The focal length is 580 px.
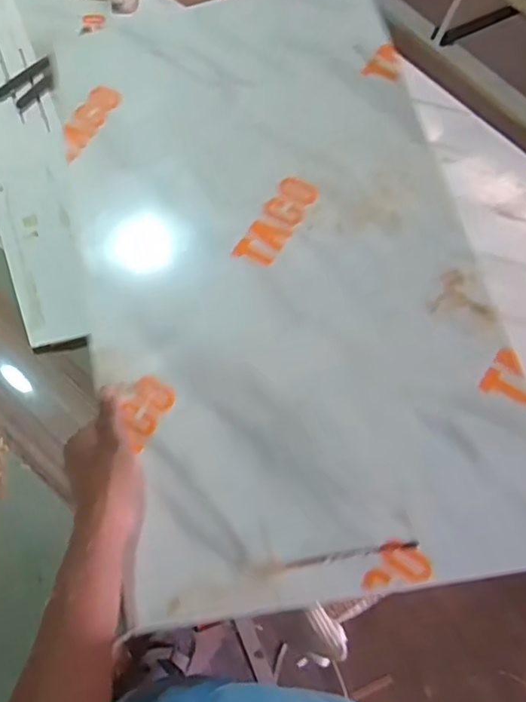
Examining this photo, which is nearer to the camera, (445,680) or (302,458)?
(302,458)

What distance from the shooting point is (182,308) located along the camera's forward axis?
1.949 feet

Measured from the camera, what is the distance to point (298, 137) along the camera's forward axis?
0.672 meters

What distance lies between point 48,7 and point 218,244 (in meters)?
0.776

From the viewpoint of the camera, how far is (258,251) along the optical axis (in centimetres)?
62.5

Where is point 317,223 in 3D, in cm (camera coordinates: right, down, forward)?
(5.2, -13.5, 64.2)

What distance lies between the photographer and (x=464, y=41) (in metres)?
1.773

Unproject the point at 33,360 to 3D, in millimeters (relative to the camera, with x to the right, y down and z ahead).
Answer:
(-299, 12, 714)

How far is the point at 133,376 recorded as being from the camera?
1.872 feet

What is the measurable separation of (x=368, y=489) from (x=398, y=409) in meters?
0.080

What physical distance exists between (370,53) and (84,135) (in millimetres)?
353

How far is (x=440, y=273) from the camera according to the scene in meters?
0.610

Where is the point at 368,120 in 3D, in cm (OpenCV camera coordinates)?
(10.9, -25.2, 67.4)

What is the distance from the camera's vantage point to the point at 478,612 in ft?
5.157

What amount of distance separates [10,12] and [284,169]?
0.760 m

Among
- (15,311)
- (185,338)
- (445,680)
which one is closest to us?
(185,338)

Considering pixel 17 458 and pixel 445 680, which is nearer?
pixel 17 458

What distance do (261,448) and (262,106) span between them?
394 mm

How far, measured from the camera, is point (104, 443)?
0.513 m

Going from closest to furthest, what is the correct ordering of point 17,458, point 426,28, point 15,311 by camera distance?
point 17,458 < point 15,311 < point 426,28

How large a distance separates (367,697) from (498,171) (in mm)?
1264

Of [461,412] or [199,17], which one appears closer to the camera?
[461,412]

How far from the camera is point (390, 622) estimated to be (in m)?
1.492
